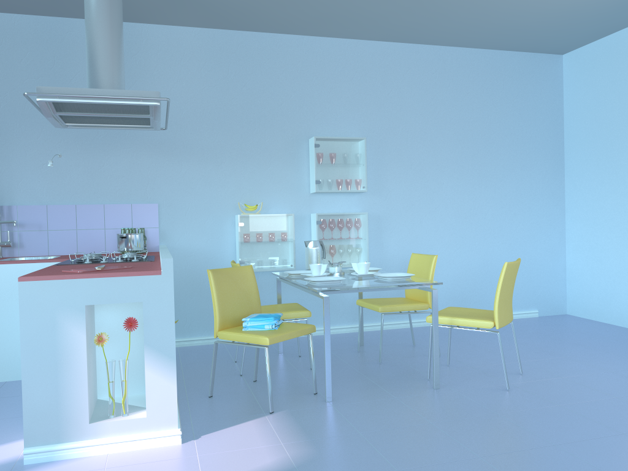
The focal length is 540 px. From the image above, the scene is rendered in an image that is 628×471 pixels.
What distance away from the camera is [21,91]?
3932 millimetres

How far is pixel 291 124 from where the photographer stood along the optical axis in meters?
4.49

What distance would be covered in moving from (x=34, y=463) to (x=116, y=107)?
1.77m

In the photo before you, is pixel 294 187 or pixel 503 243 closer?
pixel 294 187

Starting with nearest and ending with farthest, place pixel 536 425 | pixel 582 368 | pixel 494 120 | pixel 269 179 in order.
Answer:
pixel 536 425, pixel 582 368, pixel 269 179, pixel 494 120

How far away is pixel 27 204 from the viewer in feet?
13.0

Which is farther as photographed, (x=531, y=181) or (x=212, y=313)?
(x=531, y=181)

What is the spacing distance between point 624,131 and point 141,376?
4.20 metres

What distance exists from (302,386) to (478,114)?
313cm

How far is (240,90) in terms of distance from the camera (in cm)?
437

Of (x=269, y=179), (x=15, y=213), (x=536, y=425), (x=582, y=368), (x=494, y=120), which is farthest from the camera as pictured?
(x=494, y=120)

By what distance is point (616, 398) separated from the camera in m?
2.78

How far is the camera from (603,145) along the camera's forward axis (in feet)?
15.6

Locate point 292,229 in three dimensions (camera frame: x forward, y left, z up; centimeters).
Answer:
(434, 17, 5)

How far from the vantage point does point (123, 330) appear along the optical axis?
8.55ft

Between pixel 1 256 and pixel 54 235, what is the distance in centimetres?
37

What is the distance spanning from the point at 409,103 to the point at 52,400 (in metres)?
3.69

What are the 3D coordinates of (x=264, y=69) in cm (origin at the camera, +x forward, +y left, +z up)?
(442, 41, 135)

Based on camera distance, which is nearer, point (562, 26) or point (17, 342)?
point (17, 342)

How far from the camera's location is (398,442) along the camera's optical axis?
230 cm

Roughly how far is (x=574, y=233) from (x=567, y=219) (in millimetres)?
164

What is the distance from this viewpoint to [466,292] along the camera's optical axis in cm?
497

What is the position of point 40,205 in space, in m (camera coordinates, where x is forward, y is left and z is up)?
(3.98, 2.00, 0.22)
